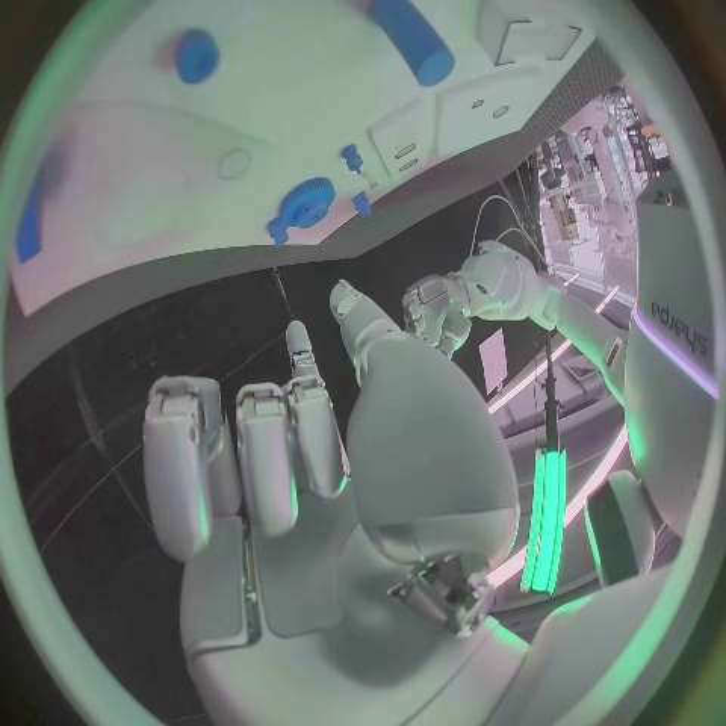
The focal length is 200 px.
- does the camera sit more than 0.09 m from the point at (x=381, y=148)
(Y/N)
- Y.
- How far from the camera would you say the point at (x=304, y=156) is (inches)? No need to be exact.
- About 5 in.
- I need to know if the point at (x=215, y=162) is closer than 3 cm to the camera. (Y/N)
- N.
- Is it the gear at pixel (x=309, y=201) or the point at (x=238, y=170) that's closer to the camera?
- The point at (x=238, y=170).
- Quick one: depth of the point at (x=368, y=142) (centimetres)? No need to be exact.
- About 14 cm.
